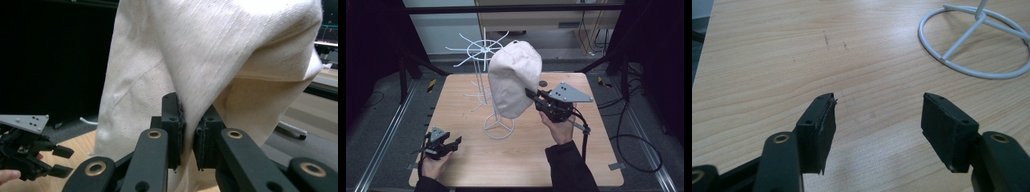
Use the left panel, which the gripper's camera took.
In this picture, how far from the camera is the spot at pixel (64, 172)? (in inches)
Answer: In this image, the depth of the spot at pixel (64, 172) is roughly 14.0in.
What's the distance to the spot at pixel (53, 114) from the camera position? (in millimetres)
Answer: In this image, the depth of the spot at pixel (53, 114) is roughly 1372mm.
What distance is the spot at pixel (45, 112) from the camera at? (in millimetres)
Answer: In this image, the depth of the spot at pixel (45, 112) is roughly 1330mm.
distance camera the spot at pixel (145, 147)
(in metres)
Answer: The camera is separated from the spot at pixel (145, 147) by 0.063m.
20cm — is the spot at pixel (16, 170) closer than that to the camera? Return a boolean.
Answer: False
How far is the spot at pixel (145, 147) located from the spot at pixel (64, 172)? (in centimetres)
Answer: Straight-line distance, the spot at pixel (145, 147) to the spot at pixel (64, 172): 38.6cm.
